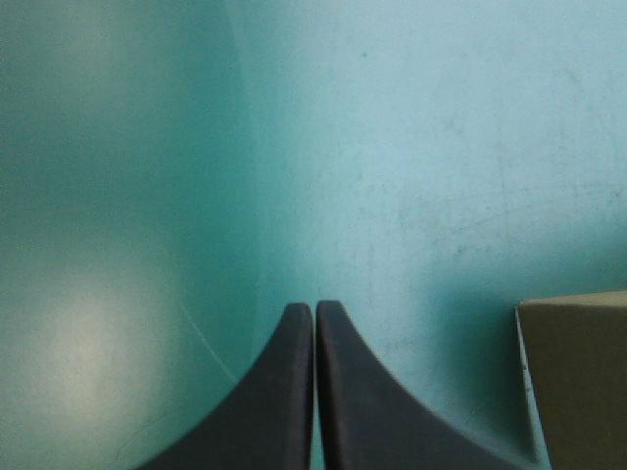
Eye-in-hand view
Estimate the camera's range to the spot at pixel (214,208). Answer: 29.0 centimetres
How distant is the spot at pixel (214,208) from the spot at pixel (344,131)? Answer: 9.3 centimetres
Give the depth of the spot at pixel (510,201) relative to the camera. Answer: 30.4 centimetres
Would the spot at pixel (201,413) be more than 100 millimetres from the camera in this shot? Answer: yes
